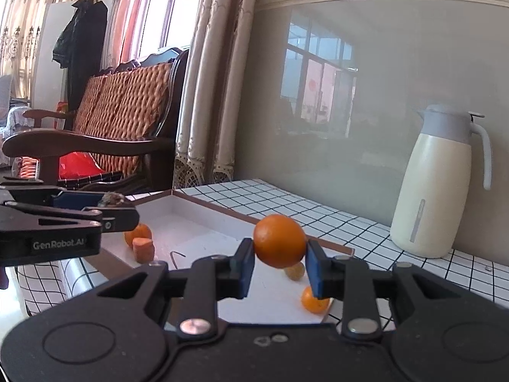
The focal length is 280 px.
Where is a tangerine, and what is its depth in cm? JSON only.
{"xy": [279, 241], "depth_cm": 13.6}
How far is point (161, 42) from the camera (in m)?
1.396
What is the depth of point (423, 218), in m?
0.444
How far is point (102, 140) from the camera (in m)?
0.692
